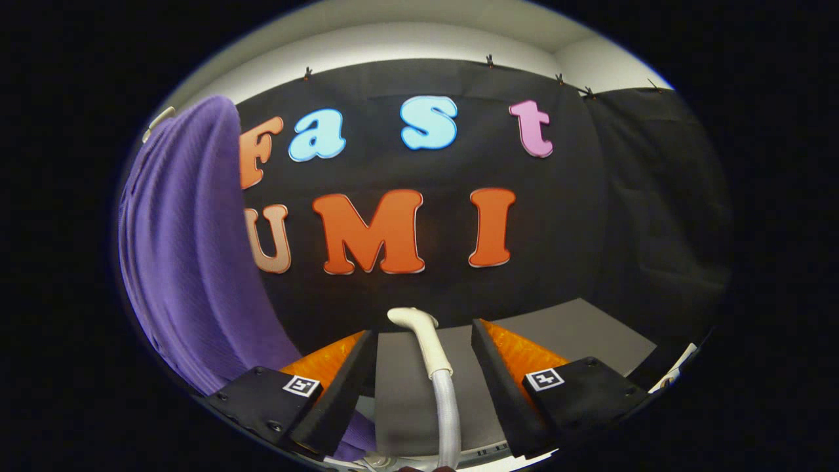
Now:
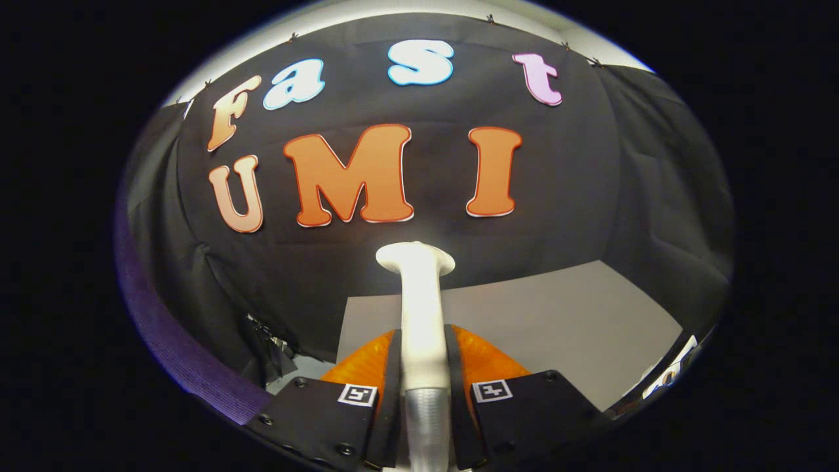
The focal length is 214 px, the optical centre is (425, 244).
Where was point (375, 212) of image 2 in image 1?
[392, 265]
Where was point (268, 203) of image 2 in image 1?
[296, 250]
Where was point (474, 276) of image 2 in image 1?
[475, 316]
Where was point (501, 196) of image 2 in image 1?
[498, 249]
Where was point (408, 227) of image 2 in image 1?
[420, 277]
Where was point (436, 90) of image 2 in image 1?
[442, 154]
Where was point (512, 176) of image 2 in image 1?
[508, 229]
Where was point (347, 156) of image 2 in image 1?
[369, 217]
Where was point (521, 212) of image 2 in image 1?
[516, 260]
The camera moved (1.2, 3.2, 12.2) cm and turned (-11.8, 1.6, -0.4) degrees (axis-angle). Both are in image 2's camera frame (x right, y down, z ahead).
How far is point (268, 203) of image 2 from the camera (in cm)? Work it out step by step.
In image 1: (296, 250)
Lens distortion: too large to triangulate
Depth by eye ≈ 53.8 cm
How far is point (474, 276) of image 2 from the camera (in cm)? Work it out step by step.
In image 1: (475, 316)
Lens distortion: too large to triangulate
Depth by eye ≈ 75.4 cm
